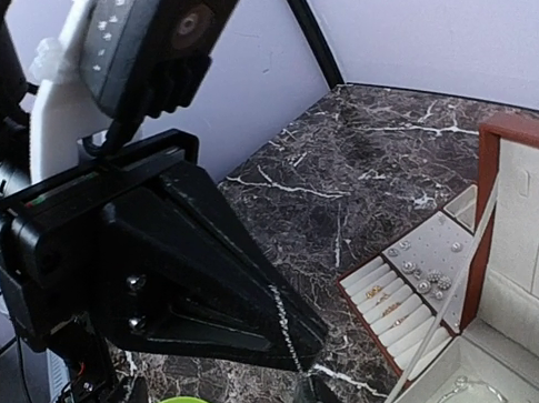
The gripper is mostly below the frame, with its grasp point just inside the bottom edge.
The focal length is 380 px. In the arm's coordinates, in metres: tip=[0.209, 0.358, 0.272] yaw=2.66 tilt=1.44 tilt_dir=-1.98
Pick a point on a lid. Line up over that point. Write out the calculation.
Lid: pixel (527, 272)
Going straight down, the gripper lands: below the image
Gap right in the image: about 0.153 m
Gap up in the image: about 0.085 m
Image right, in the arm's axes = (cos(yaw), sin(yaw)) = (cos(2.66), sin(2.66)) = (-0.886, 0.463)
Image up, in the arm's axes = (-sin(yaw), cos(yaw)) = (-0.463, -0.886)
Move = gap right * image right + gap up * image up = 0.153 * (-0.886, 0.463) + 0.085 * (-0.463, -0.886) = (-0.175, -0.004) m
Goal = tip + move = (0.209, 0.358) + (-0.175, -0.004) = (0.034, 0.354) m
Length of the move = sqrt((-0.175)^2 + (-0.004)^2) = 0.175 m
Lined up already (within 0.02 m)? 0.175 >= 0.02, so no
